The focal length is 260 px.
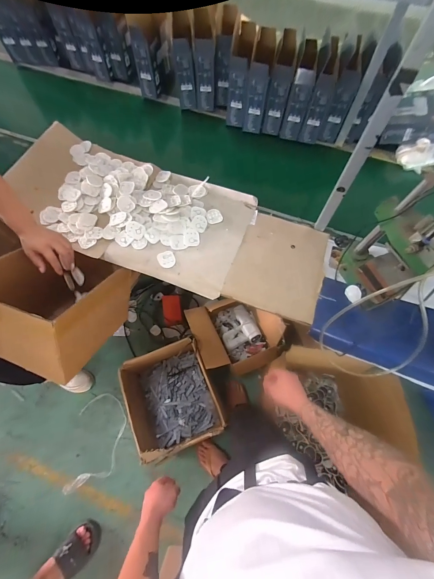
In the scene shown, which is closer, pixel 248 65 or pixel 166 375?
pixel 248 65

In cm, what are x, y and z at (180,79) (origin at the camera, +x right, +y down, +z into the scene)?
(-14.2, -80.8, 101.5)

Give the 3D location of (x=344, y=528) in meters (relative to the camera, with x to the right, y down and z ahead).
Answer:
(0.146, 0.275, 0.303)

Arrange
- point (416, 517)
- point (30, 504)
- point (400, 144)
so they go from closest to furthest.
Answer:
1. point (416, 517)
2. point (400, 144)
3. point (30, 504)

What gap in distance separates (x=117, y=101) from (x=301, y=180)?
98.1 centimetres

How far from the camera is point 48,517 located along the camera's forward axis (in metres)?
1.134

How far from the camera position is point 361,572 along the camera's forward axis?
0.205 m

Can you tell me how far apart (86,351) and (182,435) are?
690mm

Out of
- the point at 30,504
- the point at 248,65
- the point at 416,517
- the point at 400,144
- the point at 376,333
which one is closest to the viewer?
the point at 416,517

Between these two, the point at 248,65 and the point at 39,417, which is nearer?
the point at 248,65

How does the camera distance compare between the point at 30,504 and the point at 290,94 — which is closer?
the point at 290,94

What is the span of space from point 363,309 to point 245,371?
0.657 metres

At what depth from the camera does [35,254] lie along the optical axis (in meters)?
0.735

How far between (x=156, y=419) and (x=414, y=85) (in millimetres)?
1869

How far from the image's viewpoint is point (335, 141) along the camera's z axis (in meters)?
1.030

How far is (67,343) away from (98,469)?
0.873 meters

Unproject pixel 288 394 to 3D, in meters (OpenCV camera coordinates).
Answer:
(0.156, 0.228, 0.573)

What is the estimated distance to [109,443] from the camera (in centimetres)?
127.6

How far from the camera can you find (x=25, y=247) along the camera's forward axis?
2.383 ft

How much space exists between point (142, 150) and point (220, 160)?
488mm

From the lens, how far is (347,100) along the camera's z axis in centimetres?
90.5

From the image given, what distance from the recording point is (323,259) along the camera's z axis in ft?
2.697

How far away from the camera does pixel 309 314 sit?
0.752 metres
